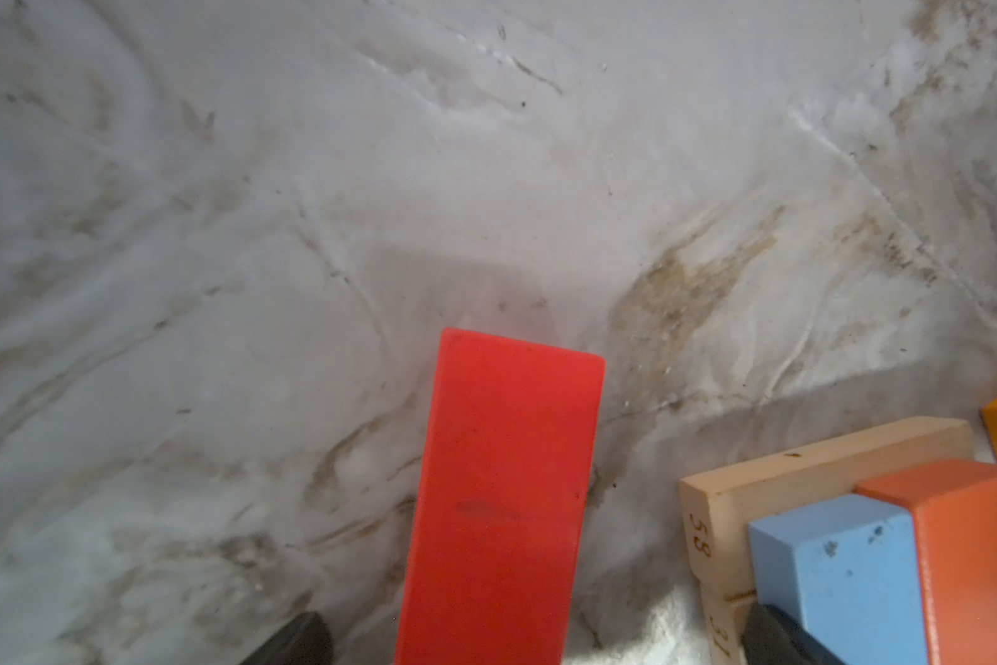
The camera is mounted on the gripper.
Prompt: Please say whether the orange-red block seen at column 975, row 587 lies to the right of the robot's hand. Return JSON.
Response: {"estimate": true}

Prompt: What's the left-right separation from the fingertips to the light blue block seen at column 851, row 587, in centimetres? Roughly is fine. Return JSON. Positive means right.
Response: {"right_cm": 6}

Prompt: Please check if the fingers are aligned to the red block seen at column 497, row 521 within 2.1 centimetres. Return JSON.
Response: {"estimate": false}

